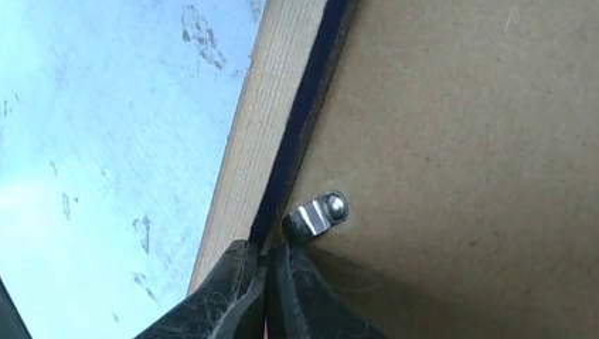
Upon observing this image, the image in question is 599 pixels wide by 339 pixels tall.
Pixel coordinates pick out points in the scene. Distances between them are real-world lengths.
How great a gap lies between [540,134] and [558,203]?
1.2 centimetres

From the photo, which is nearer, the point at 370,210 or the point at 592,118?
the point at 592,118

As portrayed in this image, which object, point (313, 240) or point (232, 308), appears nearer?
point (232, 308)

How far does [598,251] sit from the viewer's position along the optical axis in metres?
0.103

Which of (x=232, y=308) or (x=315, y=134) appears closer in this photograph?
(x=232, y=308)

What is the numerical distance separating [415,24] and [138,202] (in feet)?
0.443

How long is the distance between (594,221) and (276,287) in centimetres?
5.7

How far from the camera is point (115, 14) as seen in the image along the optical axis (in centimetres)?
20.4

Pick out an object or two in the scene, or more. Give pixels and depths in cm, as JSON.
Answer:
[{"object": "small metal clip", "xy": [319, 214], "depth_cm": 14.5}]

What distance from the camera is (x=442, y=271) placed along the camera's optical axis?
0.412ft

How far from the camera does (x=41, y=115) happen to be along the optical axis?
0.259 meters

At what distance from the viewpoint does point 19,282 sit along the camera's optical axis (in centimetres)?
32.2

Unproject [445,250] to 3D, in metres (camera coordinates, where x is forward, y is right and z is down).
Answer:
(0.124, 0.029, 0.016)

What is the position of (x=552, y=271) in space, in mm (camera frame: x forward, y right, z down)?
(109, 45, 18)

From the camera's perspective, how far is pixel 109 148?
225 mm

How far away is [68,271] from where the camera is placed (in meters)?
0.275

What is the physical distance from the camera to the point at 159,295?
223mm
